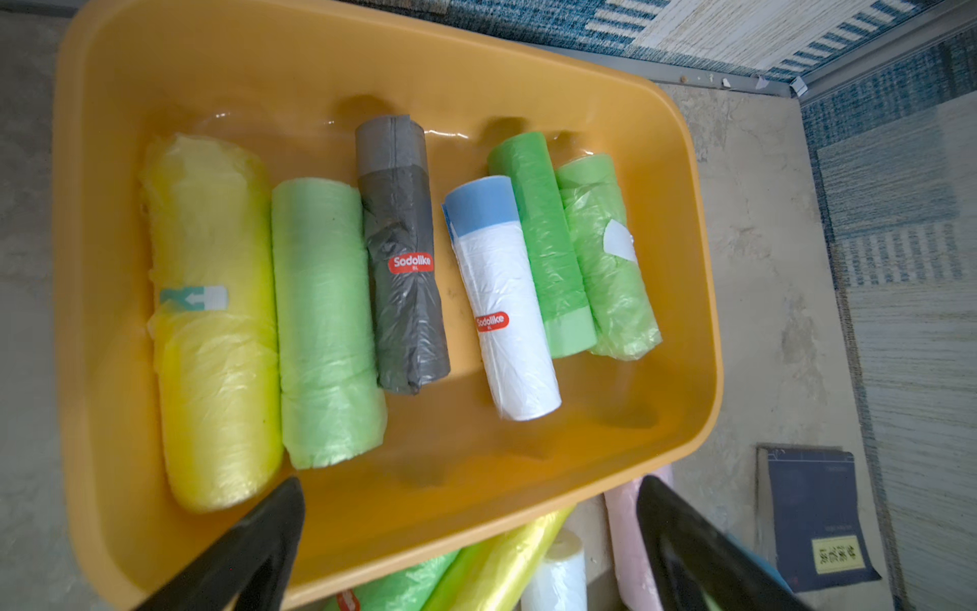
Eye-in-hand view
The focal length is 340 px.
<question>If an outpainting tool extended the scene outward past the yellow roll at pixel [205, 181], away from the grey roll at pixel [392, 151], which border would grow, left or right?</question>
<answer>left</answer>
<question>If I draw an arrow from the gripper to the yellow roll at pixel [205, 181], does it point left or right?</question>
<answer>left</answer>
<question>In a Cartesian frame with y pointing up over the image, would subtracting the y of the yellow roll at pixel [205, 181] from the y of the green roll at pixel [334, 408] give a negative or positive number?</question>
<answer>negative</answer>
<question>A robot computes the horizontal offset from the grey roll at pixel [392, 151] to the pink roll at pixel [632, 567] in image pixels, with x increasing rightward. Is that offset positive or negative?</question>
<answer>positive</answer>
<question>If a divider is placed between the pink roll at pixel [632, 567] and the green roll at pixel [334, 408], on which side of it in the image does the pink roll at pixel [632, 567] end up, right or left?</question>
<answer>right</answer>
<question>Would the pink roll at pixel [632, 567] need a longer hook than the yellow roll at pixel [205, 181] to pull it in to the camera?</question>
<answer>yes</answer>
